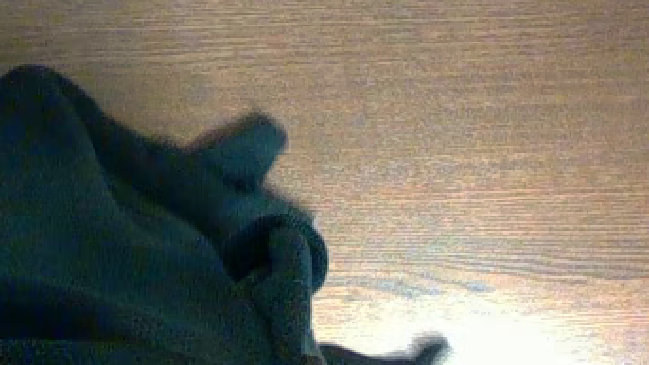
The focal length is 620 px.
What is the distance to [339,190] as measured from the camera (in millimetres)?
445

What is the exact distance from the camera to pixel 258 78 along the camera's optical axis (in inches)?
17.44

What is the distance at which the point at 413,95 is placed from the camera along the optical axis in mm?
457

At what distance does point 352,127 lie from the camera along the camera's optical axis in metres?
0.450

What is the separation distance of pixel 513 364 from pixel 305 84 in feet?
0.822

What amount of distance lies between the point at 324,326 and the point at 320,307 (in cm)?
1.3

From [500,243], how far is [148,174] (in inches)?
10.12

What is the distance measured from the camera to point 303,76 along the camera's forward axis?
0.448m

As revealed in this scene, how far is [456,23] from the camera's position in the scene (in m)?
0.466

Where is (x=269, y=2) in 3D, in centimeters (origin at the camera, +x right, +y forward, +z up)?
(-4.1, 44.8, 13.3)

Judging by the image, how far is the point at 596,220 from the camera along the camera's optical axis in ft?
1.539

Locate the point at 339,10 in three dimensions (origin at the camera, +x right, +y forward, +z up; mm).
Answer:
(10, 454, 128)

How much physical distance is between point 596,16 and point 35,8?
1.382ft

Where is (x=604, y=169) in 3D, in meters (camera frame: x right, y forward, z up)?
(0.207, 0.473, 0.010)

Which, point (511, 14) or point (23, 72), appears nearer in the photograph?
point (23, 72)

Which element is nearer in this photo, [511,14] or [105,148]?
[105,148]

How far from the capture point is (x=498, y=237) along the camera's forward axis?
459mm

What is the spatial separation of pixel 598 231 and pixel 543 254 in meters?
0.046

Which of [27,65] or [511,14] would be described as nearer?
[27,65]

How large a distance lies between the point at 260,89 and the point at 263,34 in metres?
0.041

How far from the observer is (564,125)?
471 mm
